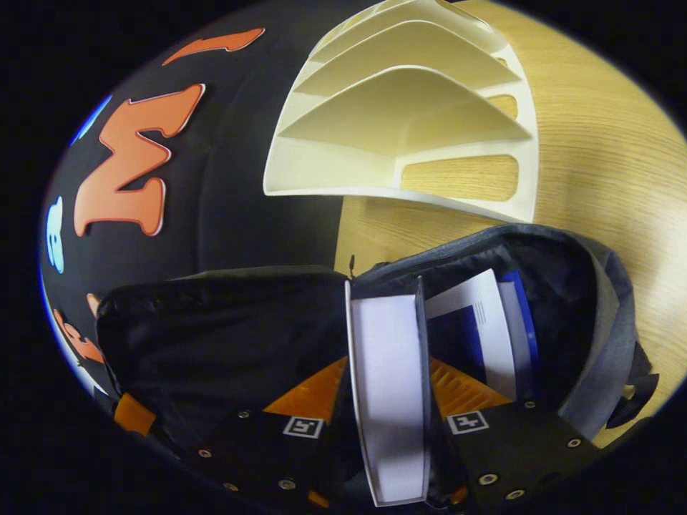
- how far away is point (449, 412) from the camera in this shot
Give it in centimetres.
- around 6 cm
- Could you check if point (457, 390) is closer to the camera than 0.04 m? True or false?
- false
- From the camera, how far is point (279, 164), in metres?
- around 0.25 m
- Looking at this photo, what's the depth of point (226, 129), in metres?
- around 0.34 m
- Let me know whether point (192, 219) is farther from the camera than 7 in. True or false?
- true
